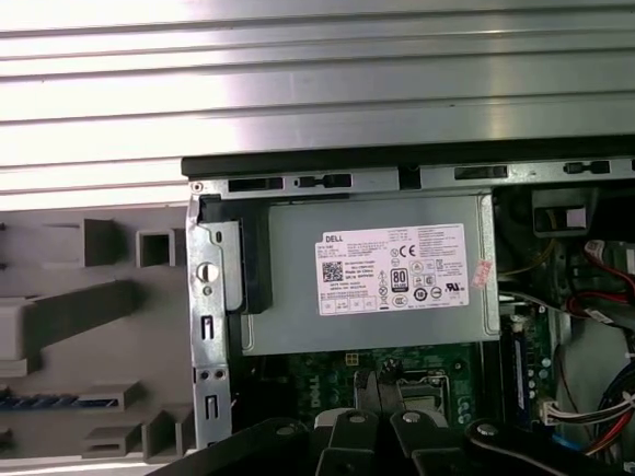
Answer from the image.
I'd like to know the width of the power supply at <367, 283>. 109 mm.
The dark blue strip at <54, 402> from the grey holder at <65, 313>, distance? 129 mm.
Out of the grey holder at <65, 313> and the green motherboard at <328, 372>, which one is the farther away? The green motherboard.
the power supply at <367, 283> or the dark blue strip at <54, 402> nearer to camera The power supply.
